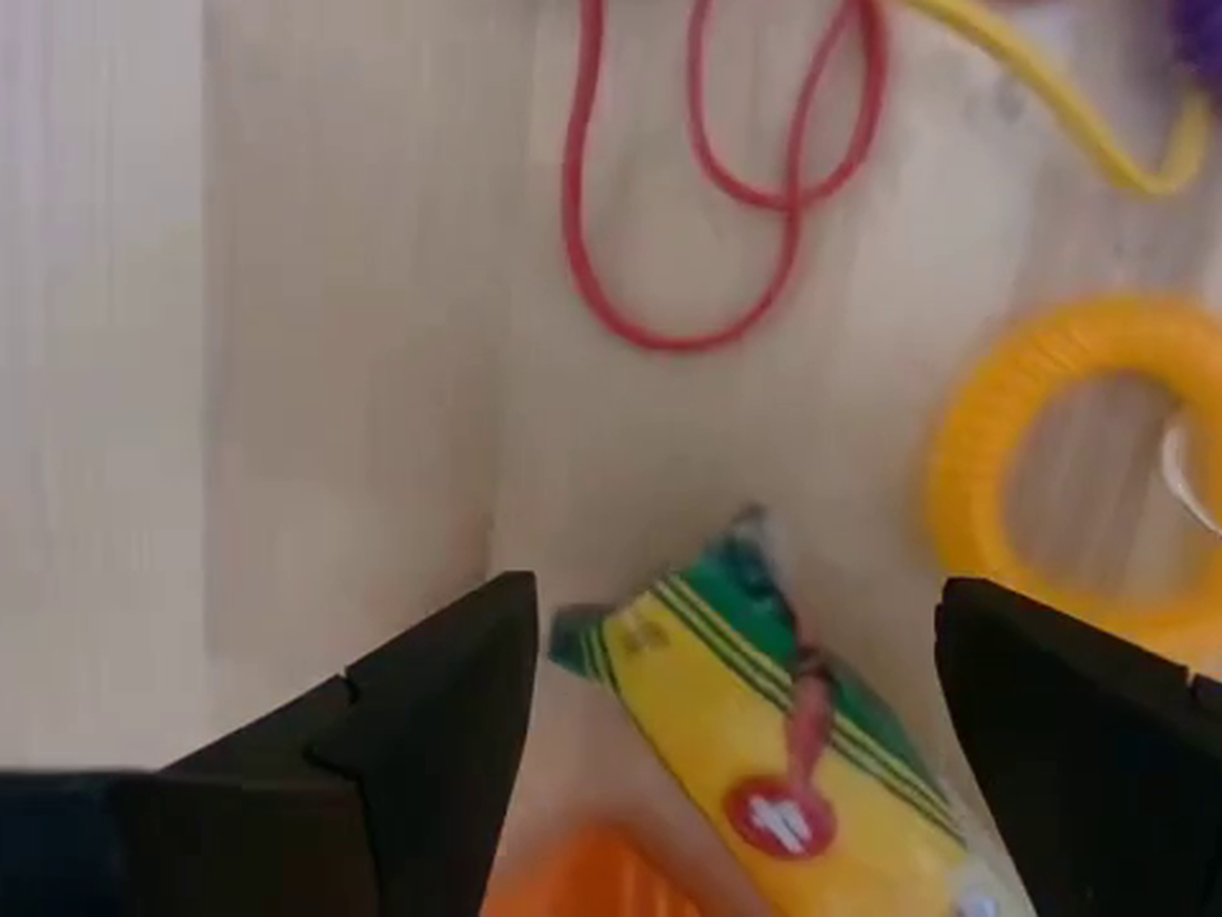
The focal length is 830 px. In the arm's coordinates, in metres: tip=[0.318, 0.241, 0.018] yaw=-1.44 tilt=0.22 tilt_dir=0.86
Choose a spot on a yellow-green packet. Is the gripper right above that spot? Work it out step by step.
Yellow-green packet: pixel (798, 745)
Spot straight below the gripper: (733, 604)
Error right in the picture ≈ 0.008 m
Error up in the picture ≈ -0.012 m
Picture right, in the arm's axes = (cos(yaw), sin(yaw)) = (cos(-1.44), sin(-1.44)) = (0.130, -0.991)
Picture up, in the arm's axes = (-sin(yaw), cos(yaw)) = (0.991, 0.130)
Move = error right × picture right + error up × picture up = 0.008 × (0.130, -0.991) + (-0.012) × (0.991, 0.130) = (-0.011, -0.009) m
New position = tip + move = (0.318, 0.241) + (-0.011, -0.009) = (0.307, 0.232) m
Length of the move = √((-0.011)² + (-0.009)²) = 0.014 m
Lined up (within 0.02 m)? 0.014 < 0.02, so yes
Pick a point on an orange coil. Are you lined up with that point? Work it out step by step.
Orange coil: pixel (1121, 472)
Spot straight below the gripper: (733, 604)
Error right in the picture ≈ 0.051 m
Error up in the picture ≈ 0.017 m
Picture right, in the arm's axes = (cos(yaw), sin(yaw)) = (cos(-1.44), sin(-1.44)) = (0.130, -0.991)
Picture up, in the arm's axes = (-sin(yaw), cos(yaw)) = (0.991, 0.130)
Move = error right × picture right + error up × picture up = 0.051 × (0.130, -0.991) + 0.017 × (0.991, 0.130) = (0.023, -0.048) m
New position = tip + move = (0.318, 0.241) + (0.023, -0.048) = (0.341, 0.193) m
Length of the move = √(0.023² + (-0.048)²) = 0.053 m
Lined up (within 0.02 m)? 0.053 ≥ 0.02, so no
